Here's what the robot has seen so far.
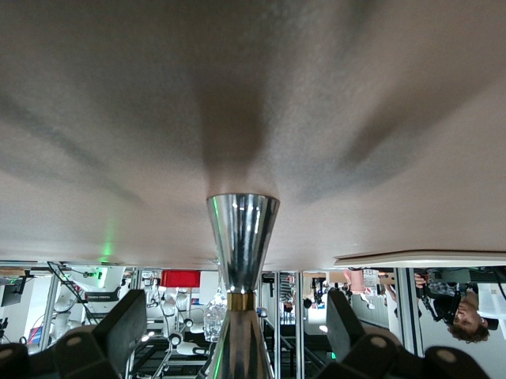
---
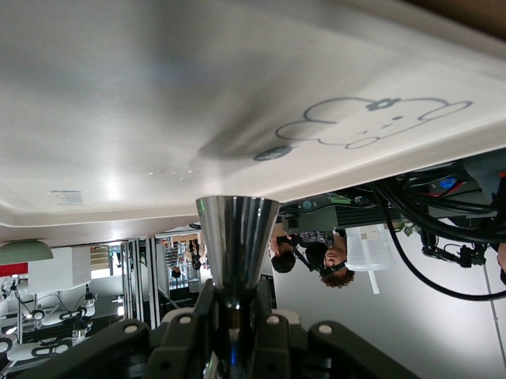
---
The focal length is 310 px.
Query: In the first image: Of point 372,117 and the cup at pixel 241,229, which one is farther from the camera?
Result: cup at pixel 241,229
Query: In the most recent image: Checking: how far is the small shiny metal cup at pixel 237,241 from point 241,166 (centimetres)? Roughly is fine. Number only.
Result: 6
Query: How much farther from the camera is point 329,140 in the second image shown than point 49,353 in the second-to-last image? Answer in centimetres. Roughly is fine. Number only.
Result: 4
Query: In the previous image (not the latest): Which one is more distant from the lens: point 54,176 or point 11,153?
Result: point 54,176
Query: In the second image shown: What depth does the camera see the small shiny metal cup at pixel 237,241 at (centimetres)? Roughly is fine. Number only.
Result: 13
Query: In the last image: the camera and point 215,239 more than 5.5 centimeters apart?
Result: Yes.
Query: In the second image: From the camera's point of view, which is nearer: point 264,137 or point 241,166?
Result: point 264,137
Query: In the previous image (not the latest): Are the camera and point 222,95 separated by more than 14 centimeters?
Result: No.
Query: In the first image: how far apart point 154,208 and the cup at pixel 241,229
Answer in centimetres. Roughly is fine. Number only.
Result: 7
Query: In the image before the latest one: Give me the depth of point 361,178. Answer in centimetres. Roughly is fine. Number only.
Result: 12
